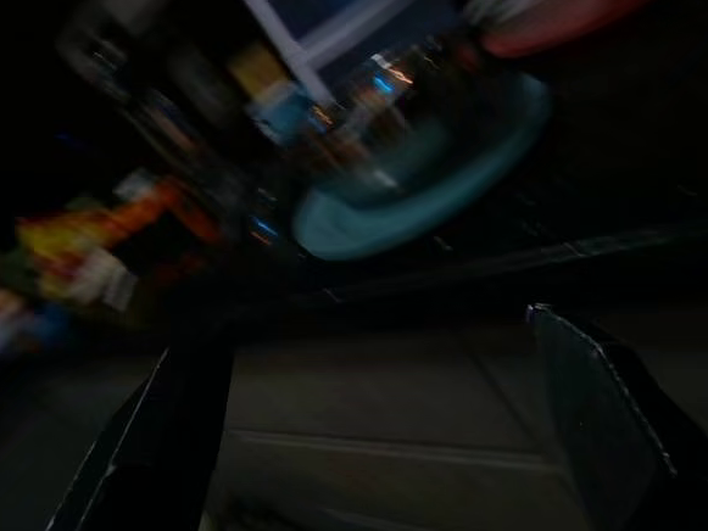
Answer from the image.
Q1. Tell me how far into the scene the spot at pixel <528, 446> sits, measured from the camera. Round it.
A1. approximately 39 cm

Q2. Which is more close to camera, the spot at pixel <372, 22> or the spot at pixel <579, 468>?
A2. the spot at pixel <579, 468>

Q3. farther from camera: the spot at pixel <295, 526> or the spot at pixel <541, 454>?
A3. the spot at pixel <295, 526>

Q4. How far back from the lens is the spot at pixel <288, 119>? Round it.
A4. approximately 75 cm

Q5. please estimate depth for the spot at pixel <332, 256>
Round it.
A5. approximately 35 cm

Q6. what's the real distance the spot at pixel <579, 468> to the spot at pixel <541, 454>
Round it.
A6. approximately 34 cm

